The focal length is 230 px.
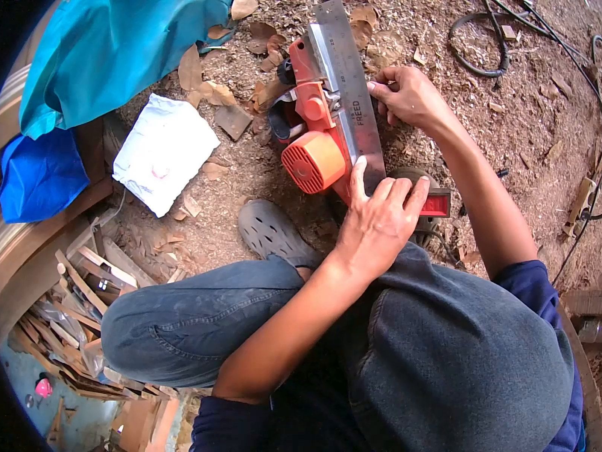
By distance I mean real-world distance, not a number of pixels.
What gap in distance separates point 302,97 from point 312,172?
3.86 inches

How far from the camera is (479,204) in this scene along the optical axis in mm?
230

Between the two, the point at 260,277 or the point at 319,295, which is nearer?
the point at 319,295

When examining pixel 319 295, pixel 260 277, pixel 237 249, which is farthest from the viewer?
pixel 237 249

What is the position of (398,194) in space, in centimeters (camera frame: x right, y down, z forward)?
(11.3, -3.7, 25.1)

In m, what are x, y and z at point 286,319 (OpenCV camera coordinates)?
(-0.019, 0.108, 0.255)

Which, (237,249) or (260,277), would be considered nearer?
(260,277)

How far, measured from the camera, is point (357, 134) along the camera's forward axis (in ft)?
0.896

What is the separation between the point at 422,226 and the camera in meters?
0.373

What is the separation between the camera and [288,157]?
0.283 metres

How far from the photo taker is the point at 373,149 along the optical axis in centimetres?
27.7

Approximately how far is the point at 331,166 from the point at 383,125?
0.133 meters

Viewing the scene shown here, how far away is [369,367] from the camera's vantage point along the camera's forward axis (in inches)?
4.77

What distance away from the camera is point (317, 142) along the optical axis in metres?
0.270

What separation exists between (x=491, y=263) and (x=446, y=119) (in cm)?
21.6

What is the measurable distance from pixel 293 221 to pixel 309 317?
0.894 feet

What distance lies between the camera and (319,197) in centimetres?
44.5

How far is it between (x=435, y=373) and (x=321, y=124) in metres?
0.275

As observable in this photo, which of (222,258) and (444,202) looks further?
(222,258)

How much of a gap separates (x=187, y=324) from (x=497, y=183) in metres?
0.449

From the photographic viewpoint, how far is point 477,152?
21.1 centimetres

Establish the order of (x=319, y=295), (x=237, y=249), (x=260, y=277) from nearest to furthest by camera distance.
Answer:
(x=319, y=295) < (x=260, y=277) < (x=237, y=249)

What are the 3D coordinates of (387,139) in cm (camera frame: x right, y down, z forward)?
(13.9, -14.4, 34.3)
